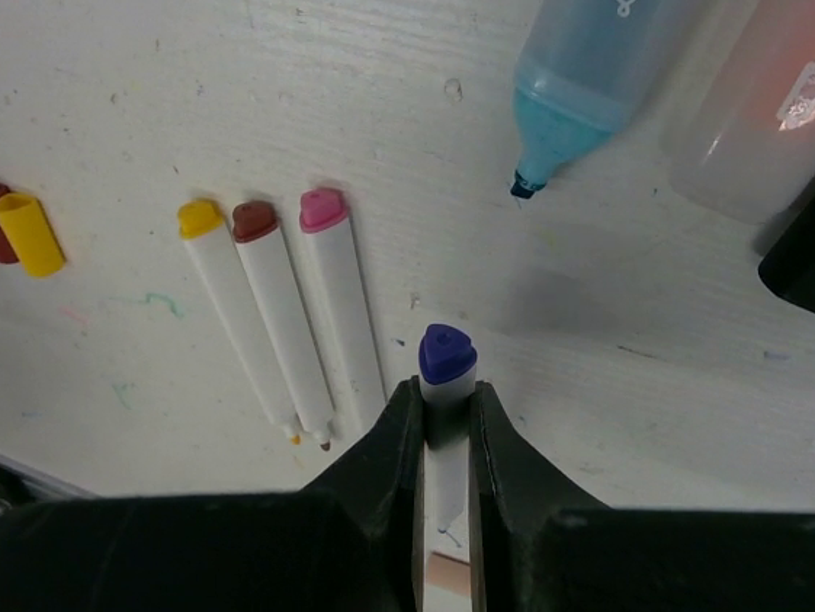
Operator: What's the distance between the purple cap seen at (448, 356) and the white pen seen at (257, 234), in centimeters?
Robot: 7.1 centimeters.
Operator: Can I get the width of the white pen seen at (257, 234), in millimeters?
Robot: 12 millimeters.
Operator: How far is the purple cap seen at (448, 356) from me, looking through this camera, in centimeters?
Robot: 12.5 centimeters.
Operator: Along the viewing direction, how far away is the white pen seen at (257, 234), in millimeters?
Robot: 160 millimeters.
